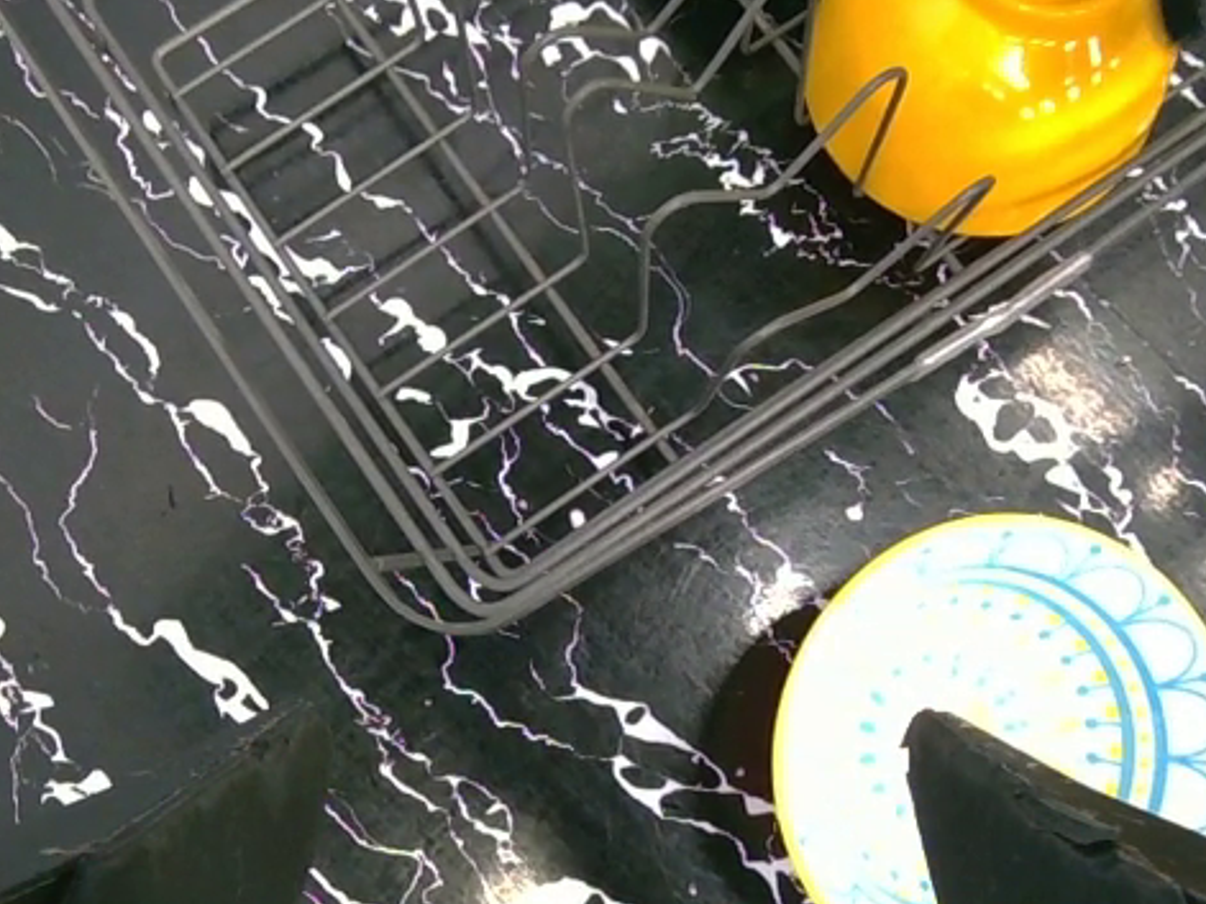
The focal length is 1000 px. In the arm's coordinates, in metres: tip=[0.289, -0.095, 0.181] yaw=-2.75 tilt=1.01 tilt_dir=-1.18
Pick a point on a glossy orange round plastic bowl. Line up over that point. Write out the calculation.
Glossy orange round plastic bowl: at (1035, 75)
Spot straight below the gripper: (623, 741)
Error right in the picture: about 0.110 m
Error up in the picture: about 0.179 m
Picture right, in the arm's axes = (cos(yaw), sin(yaw)) = (cos(-2.75), sin(-2.75)) = (-0.924, -0.382)
Picture up, in the arm's axes = (-sin(yaw), cos(yaw)) = (0.382, -0.924)
Move = error right * picture right + error up * picture up = 0.110 * (-0.924, -0.382) + 0.179 * (0.382, -0.924) = (-0.033, -0.207) m
New position = tip + move = (0.289, -0.095) + (-0.033, -0.207) = (0.256, -0.302) m
Distance to move = sqrt((-0.033)^2 + (-0.207)^2) = 0.210 m
Lined up already (within 0.02 m)? 0.210 >= 0.02, so no
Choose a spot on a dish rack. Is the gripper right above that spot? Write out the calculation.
Dish rack: at (387, 157)
Spot straight below the gripper: (623, 741)
Error right in the picture: about -0.083 m
Error up in the picture: about 0.195 m
Picture right, in the arm's axes = (cos(yaw), sin(yaw)) = (cos(-2.75), sin(-2.75)) = (-0.924, -0.382)
Picture up, in the arm's axes = (-sin(yaw), cos(yaw)) = (0.382, -0.924)
Move = error right * picture right + error up * picture up = -0.083 * (-0.924, -0.382) + 0.195 * (0.382, -0.924) = (0.151, -0.148) m
New position = tip + move = (0.289, -0.095) + (0.151, -0.148) = (0.440, -0.243) m
Distance to move = sqrt(0.151^2 + (-0.148)^2) = 0.211 m
Lined up (within 0.02 m)? 0.211 >= 0.02, so no
